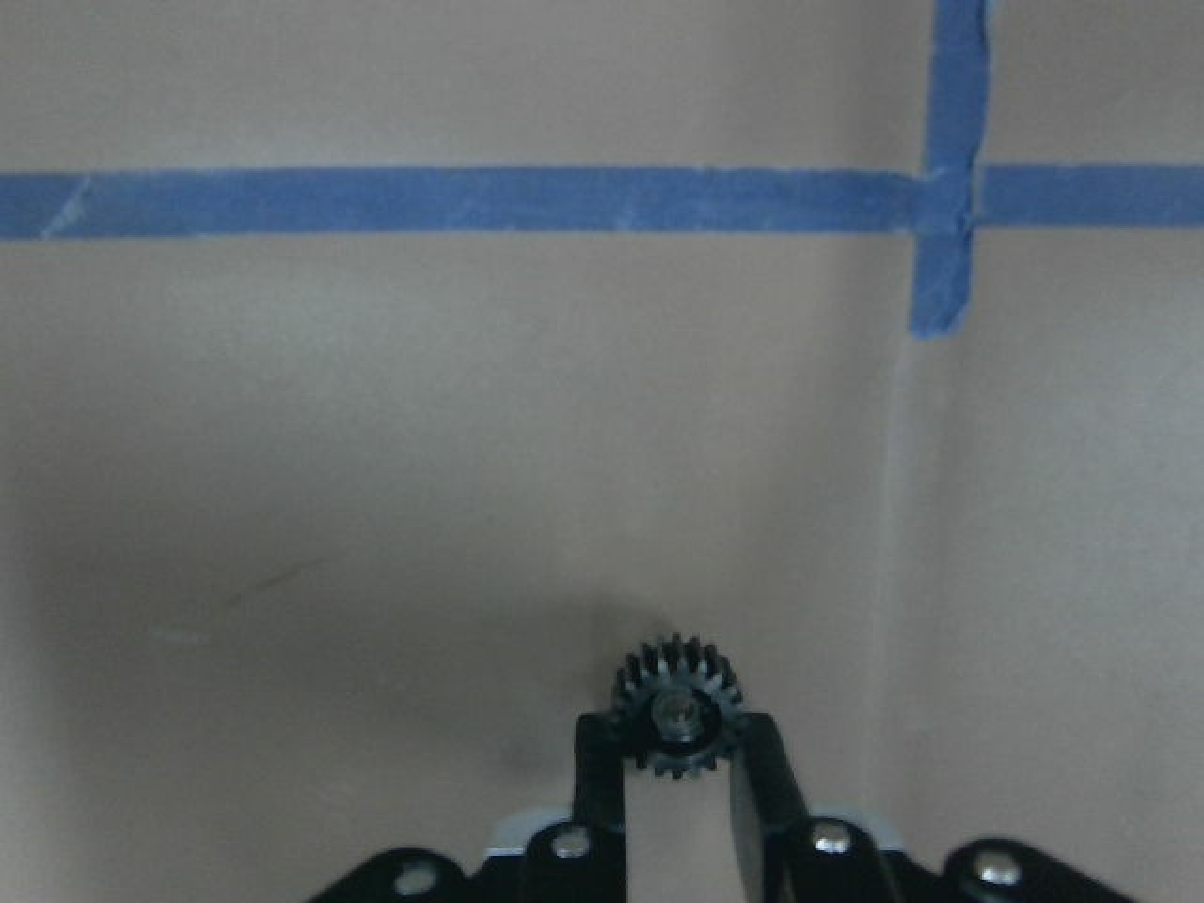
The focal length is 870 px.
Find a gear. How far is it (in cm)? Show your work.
Location: (680, 719)
Opposite edges: (656, 644), (696, 771)
Span in the image = sqrt((696 - 656)^2 + (771 - 644)^2) = 133 px
Physical span: about 2.3 cm
Distance from the camera = focal length * physical span / span in the image = 870 * 2.3 / 133 = 15.0 cm
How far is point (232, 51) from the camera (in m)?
0.137
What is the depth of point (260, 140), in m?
0.140
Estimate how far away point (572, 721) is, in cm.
16.6
